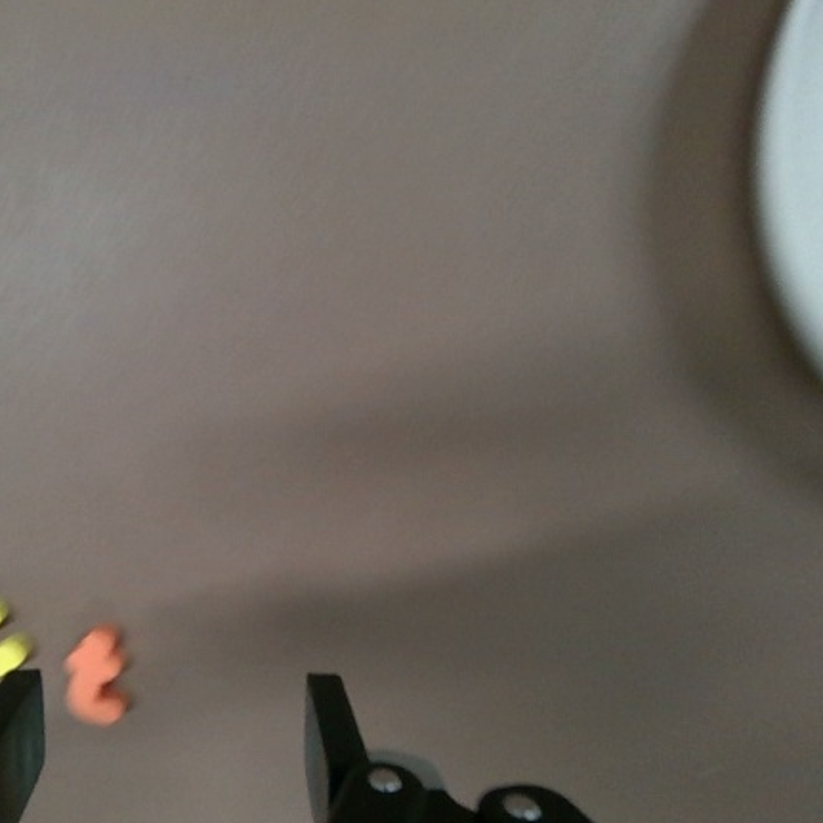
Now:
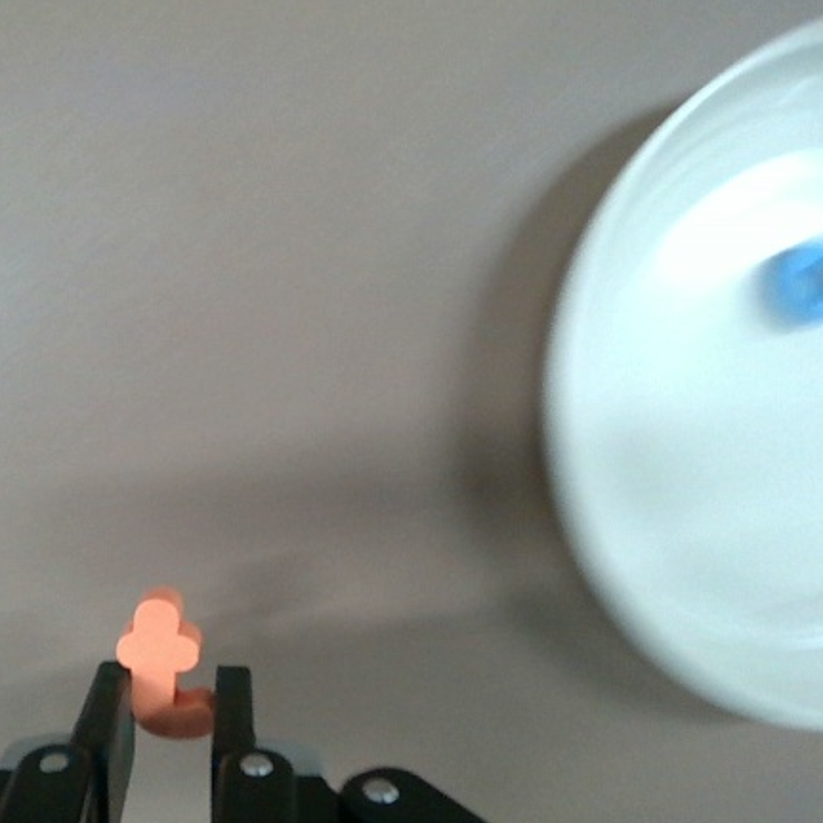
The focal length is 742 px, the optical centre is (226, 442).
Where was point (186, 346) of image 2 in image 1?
[355, 186]
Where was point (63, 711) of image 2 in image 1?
[271, 550]
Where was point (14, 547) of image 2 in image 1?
[211, 400]
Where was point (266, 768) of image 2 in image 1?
on the gripper
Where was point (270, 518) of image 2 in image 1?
[453, 348]
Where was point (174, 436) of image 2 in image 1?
[352, 277]
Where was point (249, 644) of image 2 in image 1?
[442, 474]
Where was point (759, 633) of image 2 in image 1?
out of view
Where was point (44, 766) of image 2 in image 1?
on the gripper
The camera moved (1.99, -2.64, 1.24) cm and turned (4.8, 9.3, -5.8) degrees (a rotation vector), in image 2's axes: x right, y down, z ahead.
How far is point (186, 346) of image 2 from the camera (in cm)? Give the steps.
In image 1: (355, 186)
Lens distortion: small
Without the rotation = (355, 186) rotated by (-4.8, -9.3, 5.8) degrees = (253, 265)
Shift in y = 265 - 346 = -81 px
Pixels from centre = 265 - 442 = -177 px
Depth = (focal length * move down - pixels from centre * move ahead) / shift = (742 * (-2.64) - (-177) * 1.24) / (-81) = (-1958.88 - (-219.48)) / (-81) = -1739.4 / (-81) = 21.5 cm
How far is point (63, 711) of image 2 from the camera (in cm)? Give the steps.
In image 1: (271, 550)
Lens distortion: small
Without the rotation = (271, 550) rotated by (-4.8, -9.3, 5.8) degrees = (136, 613)
Shift in y = 613 - 711 = -98 px
Pixels from centre = 613 - 442 = 171 px
Depth = (focal length * move down - pixels from centre * move ahead) / shift = (742 * (-2.64) - 171 * 1.24) / (-98) = (-1958.88 - 212.04) / (-98) = -2170.92 / (-98) = 22.2 cm
